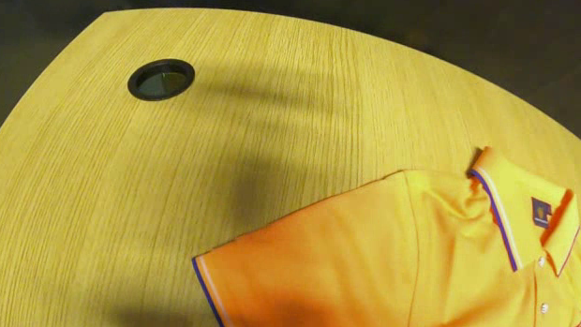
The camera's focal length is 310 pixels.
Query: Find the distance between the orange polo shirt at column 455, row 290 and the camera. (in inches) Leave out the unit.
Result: 7.2
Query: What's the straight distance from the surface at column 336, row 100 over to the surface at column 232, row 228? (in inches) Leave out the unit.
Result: 6.3
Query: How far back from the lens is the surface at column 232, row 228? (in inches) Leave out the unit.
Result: 7.5
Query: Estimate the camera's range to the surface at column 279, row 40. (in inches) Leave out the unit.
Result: 12.1
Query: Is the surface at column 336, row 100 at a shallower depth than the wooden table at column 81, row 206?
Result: no
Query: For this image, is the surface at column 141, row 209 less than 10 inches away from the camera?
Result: yes
